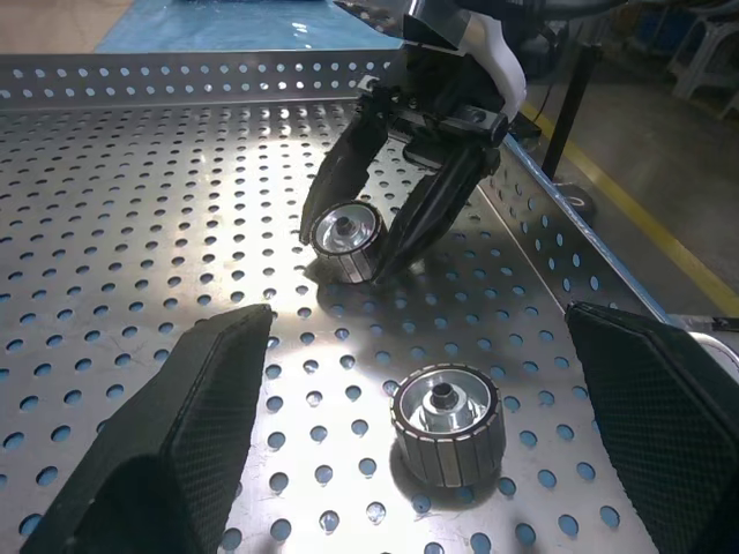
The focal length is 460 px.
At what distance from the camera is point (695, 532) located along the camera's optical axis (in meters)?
0.063

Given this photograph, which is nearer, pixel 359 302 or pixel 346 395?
pixel 346 395

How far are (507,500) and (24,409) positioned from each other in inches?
6.90

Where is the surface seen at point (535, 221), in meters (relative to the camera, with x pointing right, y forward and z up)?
(0.086, 0.236, 0.032)

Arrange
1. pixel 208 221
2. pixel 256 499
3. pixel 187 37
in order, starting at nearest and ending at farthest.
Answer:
pixel 256 499, pixel 208 221, pixel 187 37

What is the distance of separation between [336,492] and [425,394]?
4.3 centimetres

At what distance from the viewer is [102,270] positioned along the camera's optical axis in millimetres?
219

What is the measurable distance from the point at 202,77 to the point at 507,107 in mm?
269

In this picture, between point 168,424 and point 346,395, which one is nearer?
point 168,424

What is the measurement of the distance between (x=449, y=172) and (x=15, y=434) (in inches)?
7.62

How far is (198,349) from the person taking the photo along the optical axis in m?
0.075

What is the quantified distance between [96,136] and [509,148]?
288 millimetres

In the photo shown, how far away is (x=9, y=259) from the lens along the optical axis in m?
0.223

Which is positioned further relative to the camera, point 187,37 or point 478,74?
point 187,37

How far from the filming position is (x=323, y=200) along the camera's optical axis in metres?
0.226

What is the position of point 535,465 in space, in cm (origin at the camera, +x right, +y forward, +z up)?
(5.6, 15.3, -6.3)

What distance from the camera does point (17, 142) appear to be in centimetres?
31.1

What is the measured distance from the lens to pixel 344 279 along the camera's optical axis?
0.217m

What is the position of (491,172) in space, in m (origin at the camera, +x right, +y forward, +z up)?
(0.056, 0.210, 0.051)

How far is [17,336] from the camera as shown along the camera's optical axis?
0.613ft

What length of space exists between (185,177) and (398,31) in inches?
6.49

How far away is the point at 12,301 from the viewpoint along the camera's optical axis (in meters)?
0.201

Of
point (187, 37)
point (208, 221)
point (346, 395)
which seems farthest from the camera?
point (187, 37)
